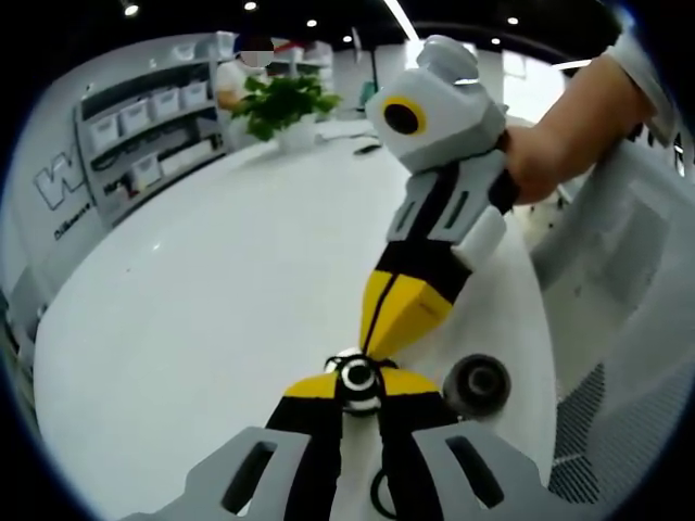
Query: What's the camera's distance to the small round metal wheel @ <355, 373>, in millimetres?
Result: 126 millimetres
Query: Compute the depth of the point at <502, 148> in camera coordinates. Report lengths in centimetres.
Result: 11.2 centimetres
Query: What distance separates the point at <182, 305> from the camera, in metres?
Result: 0.198 metres
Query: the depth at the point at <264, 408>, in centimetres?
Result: 12.3 centimetres
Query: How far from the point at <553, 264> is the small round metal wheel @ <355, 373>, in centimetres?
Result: 24.3 centimetres
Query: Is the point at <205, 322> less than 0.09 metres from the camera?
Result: no
